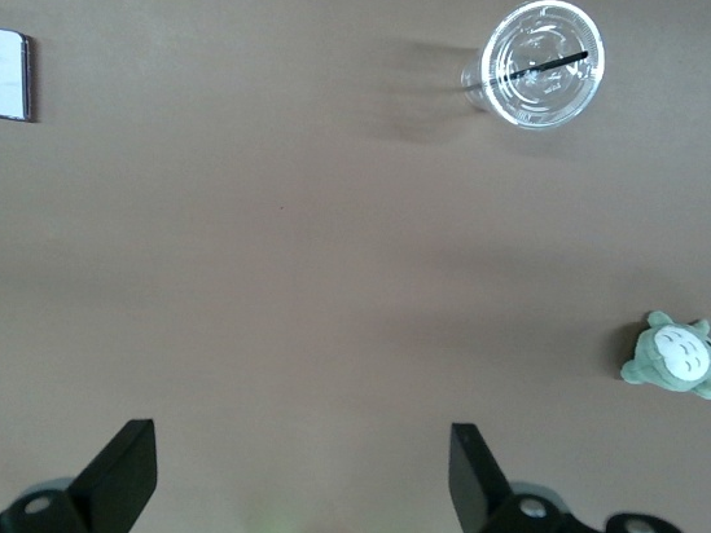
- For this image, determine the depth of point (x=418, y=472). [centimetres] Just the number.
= 66.9
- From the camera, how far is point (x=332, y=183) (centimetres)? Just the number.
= 55.5
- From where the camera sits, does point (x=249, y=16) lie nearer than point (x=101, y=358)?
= yes
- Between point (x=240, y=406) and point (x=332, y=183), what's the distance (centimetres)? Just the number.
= 30.4
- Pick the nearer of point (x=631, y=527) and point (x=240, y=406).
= point (x=631, y=527)
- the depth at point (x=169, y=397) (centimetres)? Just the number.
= 62.2
